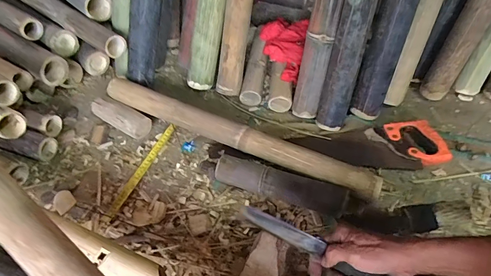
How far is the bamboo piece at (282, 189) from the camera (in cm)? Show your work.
Edge pixels: (215, 166), (347, 204)
True span ≈ 27.8 cm
Apparent span = √((347 - 215)² + (204 - 166)²) = 137 px
Focal length ≈ 350 px
Depth = focal length · true span / apparent span = 350 · 27.8 / 137 = 71.0 cm
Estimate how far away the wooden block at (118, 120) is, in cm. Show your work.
Edge pixels: (92, 101), (149, 133)
True span ≈ 16.1 cm
Apparent span = √((149 - 92)² + (133 - 101)²) = 65 px
Depth = focal length · true span / apparent span = 350 · 16.1 / 65 = 86.7 cm
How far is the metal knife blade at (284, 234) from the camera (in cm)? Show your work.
Edge pixels: (241, 210), (325, 251)
True span ≈ 13.9 cm
Apparent span = √((325 - 241)² + (251 - 210)²) = 93 px
Depth = focal length · true span / apparent span = 350 · 13.9 / 93 = 52.3 cm
